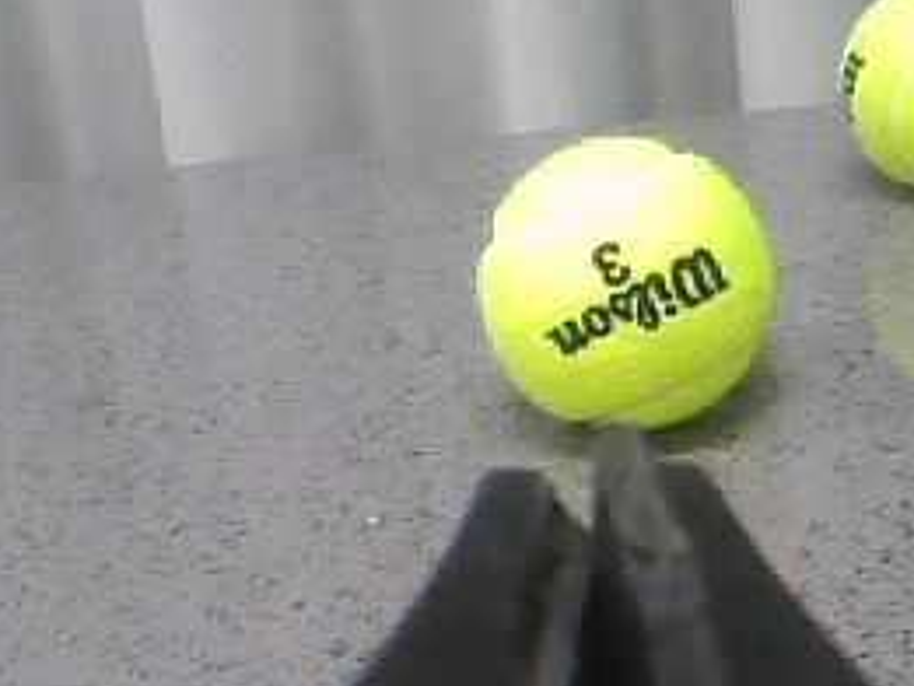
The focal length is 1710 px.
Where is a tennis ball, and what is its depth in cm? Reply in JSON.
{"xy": [625, 264], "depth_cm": 37.0}
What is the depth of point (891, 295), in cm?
46.6
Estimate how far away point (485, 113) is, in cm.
68.5
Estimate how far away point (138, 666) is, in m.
0.327
